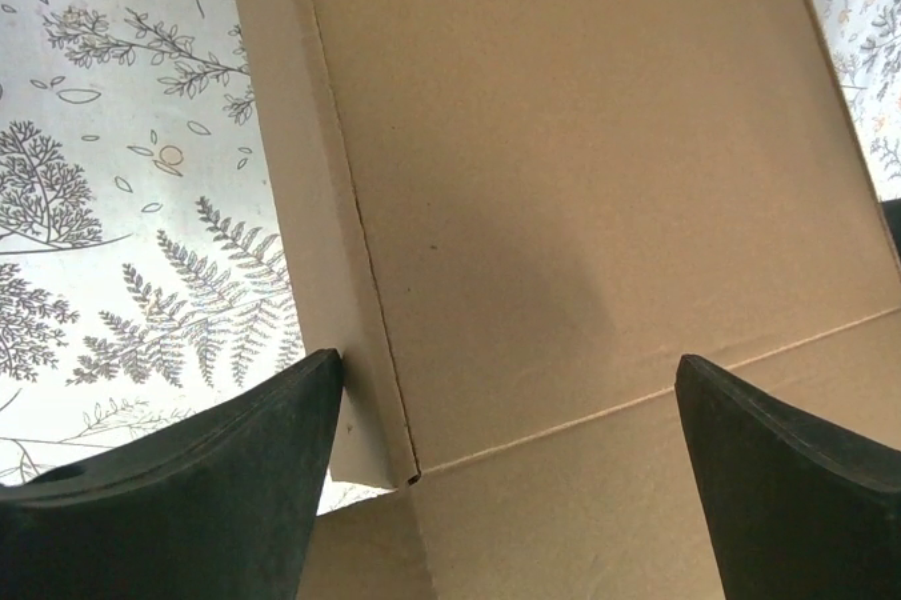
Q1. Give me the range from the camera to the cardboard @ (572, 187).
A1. 0.167 m

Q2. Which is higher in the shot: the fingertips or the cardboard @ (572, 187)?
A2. The cardboard @ (572, 187)

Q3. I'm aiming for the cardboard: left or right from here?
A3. Right

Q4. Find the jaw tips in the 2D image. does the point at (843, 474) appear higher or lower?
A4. Lower

